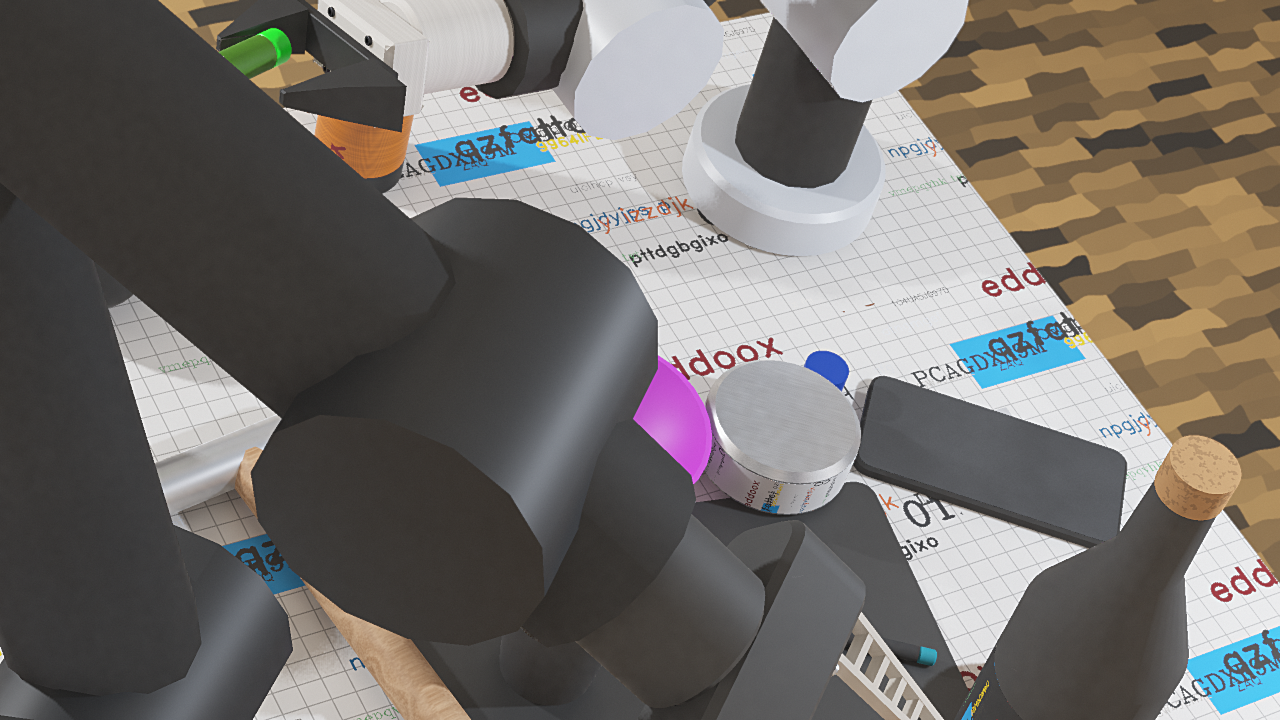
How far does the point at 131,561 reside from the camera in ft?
3.028

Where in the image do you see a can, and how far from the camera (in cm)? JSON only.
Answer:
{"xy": [780, 437], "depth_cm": 133.7}

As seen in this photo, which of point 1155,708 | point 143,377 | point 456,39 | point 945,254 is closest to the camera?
point 1155,708

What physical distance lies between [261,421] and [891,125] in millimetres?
490

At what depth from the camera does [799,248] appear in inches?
58.06

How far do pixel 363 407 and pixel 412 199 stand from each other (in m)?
0.713

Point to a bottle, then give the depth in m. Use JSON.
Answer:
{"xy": [1111, 608], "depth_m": 1.057}

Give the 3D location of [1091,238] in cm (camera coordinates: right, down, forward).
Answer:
(48.0, -12.9, 270.9)

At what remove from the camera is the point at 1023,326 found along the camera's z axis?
4.880 feet

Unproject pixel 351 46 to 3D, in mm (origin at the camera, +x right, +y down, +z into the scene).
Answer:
(-137, -149, 1210)

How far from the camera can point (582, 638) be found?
80.5 cm

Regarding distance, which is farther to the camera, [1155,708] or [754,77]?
[754,77]

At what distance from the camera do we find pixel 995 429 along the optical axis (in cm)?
141.6

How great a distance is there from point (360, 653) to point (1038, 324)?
48.6 cm

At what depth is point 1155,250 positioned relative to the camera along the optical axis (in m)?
2.718

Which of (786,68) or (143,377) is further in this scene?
(786,68)

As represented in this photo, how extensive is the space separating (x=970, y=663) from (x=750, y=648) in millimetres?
501

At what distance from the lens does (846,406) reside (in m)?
1.362

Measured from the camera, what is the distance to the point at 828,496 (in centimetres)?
134.9
